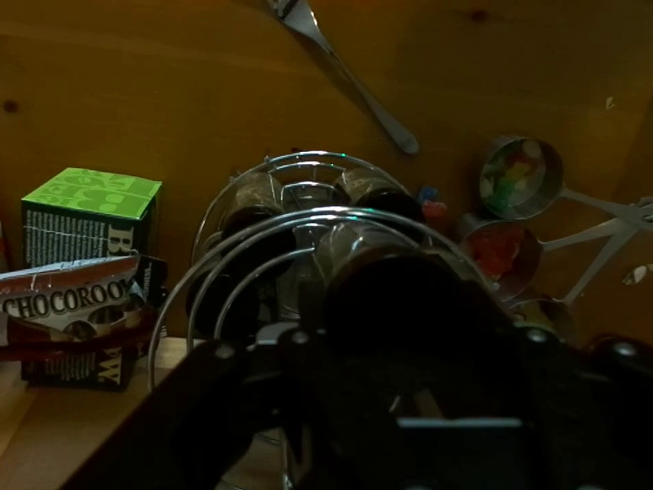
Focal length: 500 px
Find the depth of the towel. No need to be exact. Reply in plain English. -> I don't see the towel anywhere in the frame.
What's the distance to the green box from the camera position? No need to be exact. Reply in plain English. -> The green box sits 0.31 metres from the camera.
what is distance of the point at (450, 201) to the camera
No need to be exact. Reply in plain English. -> The estimated depth of the point at (450, 201) from the camera is 0.41 metres.
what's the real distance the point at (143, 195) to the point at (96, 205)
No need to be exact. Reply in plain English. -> Going straight from the point at (143, 195) to the point at (96, 205) covers 0.04 metres.
